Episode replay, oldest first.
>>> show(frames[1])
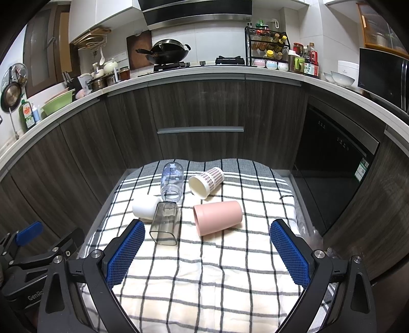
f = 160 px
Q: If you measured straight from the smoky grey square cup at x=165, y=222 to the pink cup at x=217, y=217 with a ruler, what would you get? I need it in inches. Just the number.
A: 4.6
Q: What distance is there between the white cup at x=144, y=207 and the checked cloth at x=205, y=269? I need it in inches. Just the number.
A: 8.2
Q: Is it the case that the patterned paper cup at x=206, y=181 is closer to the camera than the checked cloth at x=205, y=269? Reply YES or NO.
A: NO
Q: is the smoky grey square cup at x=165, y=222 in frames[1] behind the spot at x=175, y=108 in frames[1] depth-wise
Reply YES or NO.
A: NO
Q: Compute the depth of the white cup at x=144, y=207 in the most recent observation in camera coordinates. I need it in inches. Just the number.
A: 14.5
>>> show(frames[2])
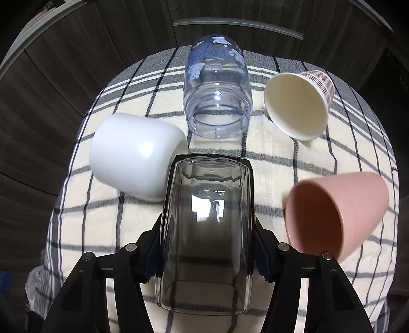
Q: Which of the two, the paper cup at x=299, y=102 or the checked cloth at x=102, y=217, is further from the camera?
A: checked cloth
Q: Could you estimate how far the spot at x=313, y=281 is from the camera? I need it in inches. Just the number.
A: 2.1
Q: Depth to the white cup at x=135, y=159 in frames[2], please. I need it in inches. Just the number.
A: 3.6
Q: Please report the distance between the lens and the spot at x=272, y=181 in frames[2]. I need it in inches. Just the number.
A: 5.7
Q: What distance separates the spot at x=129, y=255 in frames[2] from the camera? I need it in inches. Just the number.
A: 2.6
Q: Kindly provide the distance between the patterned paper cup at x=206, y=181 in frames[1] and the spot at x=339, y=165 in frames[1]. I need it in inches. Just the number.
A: 23.6
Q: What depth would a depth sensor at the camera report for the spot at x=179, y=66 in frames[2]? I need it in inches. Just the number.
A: 8.3
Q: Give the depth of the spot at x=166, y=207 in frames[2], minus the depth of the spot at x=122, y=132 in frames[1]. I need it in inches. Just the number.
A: -38.0
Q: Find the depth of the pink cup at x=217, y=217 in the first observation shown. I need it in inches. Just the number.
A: 13.2
